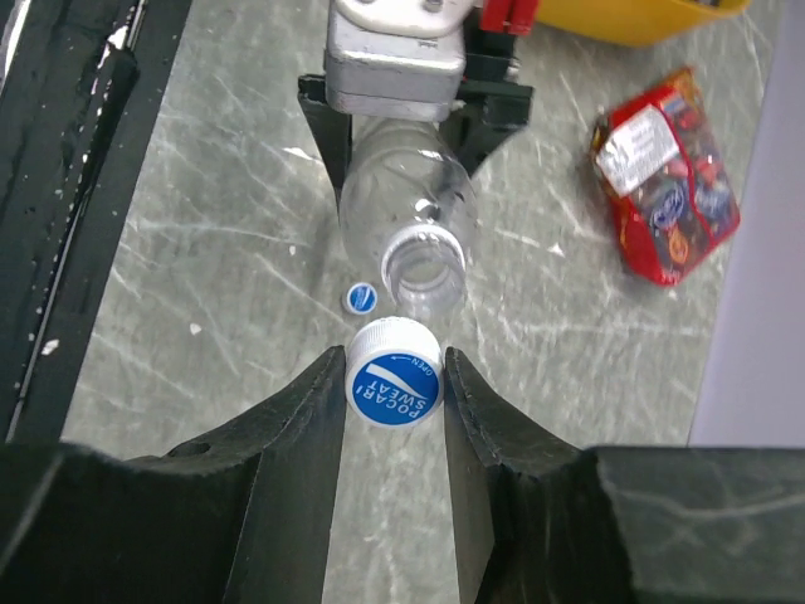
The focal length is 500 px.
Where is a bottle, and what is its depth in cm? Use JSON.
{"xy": [406, 210], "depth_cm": 18.7}
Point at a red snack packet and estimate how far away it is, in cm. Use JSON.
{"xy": [658, 164], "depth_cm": 53.6}
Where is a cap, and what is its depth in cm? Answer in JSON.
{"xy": [395, 389], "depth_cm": 13.8}
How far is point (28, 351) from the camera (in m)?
0.370
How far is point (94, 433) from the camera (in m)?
0.390
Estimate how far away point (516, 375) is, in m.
0.547
